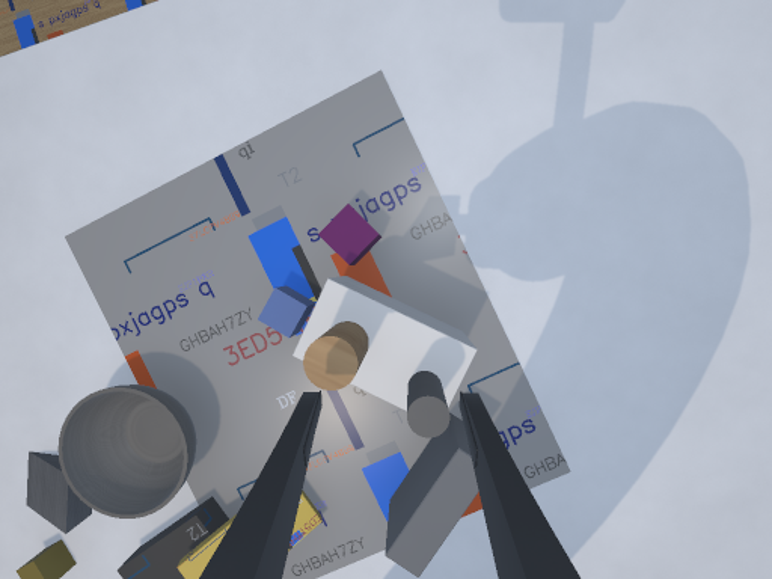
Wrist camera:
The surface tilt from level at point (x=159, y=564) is 0°.
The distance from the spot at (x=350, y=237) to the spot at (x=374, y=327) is 0.074m.
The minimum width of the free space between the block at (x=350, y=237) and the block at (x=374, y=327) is 0.011m.
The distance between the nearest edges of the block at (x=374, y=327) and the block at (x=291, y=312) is 0.013m.
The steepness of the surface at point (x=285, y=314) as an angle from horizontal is 0°.
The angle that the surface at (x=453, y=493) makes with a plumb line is 90°.
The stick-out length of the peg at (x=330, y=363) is 0.053m.
